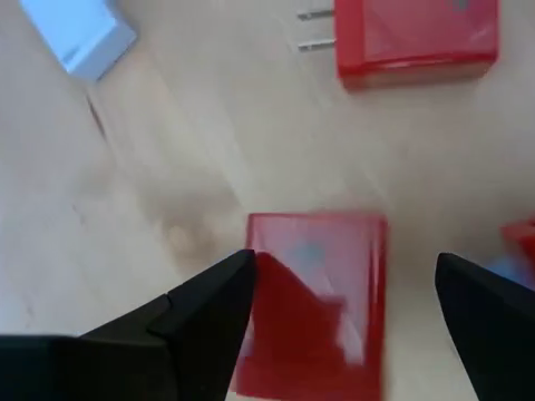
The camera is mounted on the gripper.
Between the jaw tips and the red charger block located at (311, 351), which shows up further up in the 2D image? In the 2D image, the jaw tips appear further up.
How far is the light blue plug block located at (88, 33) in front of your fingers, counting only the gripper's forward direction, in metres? Roughly 0.086 m.
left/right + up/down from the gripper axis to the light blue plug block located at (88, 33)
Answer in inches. Move 4.5 in left and 2.9 in up.
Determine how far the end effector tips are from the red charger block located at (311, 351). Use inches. Around 1.1 in, I'd say.
